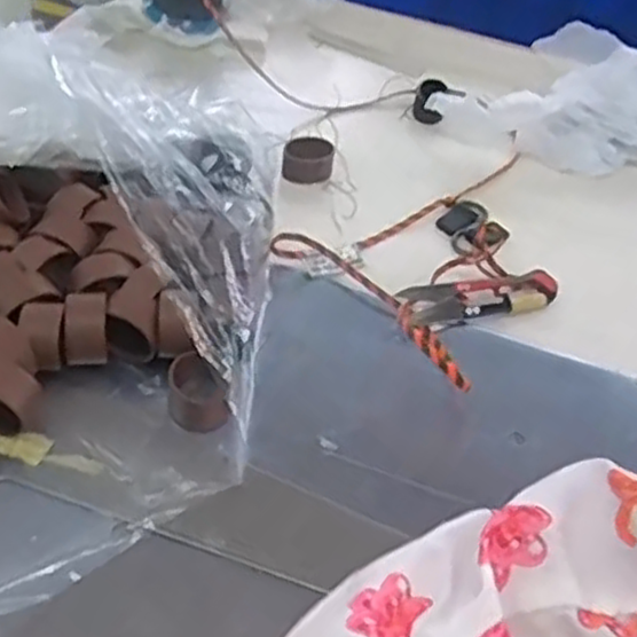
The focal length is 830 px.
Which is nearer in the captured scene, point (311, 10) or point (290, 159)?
point (290, 159)

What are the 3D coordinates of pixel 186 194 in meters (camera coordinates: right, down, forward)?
(-0.066, -0.062, 0.415)

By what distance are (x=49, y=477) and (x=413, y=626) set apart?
171 mm

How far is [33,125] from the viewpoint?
16.61 inches

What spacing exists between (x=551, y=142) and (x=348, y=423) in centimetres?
29.3

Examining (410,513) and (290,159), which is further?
(290,159)

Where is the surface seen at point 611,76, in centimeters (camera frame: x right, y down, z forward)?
(21.6, -17.9, 60.6)

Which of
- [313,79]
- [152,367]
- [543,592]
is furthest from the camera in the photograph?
[313,79]

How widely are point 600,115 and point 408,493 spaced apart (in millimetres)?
344

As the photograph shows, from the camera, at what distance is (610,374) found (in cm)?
45.5

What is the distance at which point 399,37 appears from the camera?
26.35 inches

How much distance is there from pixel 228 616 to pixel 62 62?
288 millimetres

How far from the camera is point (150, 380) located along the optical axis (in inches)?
15.55

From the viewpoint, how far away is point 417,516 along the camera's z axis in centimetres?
36.5

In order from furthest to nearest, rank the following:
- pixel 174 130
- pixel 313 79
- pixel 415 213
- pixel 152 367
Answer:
pixel 313 79, pixel 415 213, pixel 174 130, pixel 152 367

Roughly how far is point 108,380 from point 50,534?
0.083 meters

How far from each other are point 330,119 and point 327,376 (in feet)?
0.830

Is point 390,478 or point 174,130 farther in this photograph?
point 174,130

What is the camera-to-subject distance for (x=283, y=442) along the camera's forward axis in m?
0.380

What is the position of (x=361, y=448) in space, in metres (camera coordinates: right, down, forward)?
(0.020, 0.060, 0.386)

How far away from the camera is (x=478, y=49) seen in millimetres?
667

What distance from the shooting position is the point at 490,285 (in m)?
0.470

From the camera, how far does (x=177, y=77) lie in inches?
24.49
